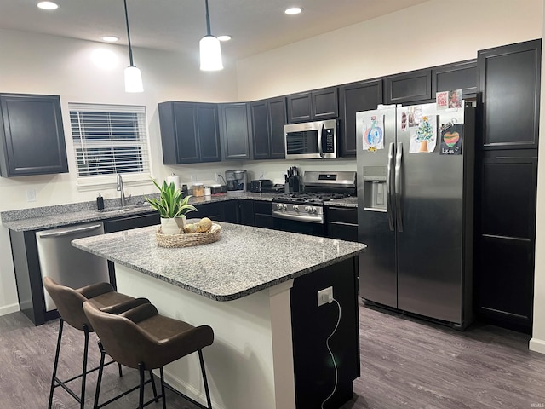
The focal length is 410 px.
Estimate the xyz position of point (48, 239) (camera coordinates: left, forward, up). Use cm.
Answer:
(203, 375, -31)

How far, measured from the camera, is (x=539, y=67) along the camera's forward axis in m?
2.76

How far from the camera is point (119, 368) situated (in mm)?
2826

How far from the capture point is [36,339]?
348 cm

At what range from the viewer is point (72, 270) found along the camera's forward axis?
3.91 metres

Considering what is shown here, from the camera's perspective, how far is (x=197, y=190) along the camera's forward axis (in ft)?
17.8

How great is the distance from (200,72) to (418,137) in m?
3.40

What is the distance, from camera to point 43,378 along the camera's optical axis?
283 centimetres

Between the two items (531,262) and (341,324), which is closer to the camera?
(341,324)

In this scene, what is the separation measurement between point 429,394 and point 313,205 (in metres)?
2.24

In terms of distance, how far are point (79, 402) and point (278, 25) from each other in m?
3.75

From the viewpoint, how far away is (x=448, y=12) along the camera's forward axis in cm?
372

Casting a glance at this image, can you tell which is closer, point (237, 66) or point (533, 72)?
point (533, 72)

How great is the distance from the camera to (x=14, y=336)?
3.57 meters

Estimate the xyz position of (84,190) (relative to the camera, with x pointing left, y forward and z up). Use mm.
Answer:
(2087, 4586, 156)

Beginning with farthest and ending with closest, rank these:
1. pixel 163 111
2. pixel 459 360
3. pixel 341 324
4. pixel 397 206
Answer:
pixel 163 111
pixel 397 206
pixel 459 360
pixel 341 324

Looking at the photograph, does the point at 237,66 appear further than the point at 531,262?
Yes

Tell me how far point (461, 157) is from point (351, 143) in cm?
149

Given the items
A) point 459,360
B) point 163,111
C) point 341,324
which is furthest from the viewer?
point 163,111

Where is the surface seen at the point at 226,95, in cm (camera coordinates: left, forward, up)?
(65, 582, 154)

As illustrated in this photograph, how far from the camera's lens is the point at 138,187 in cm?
501

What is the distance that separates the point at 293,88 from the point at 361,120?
6.30ft

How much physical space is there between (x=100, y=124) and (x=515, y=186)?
4212 mm
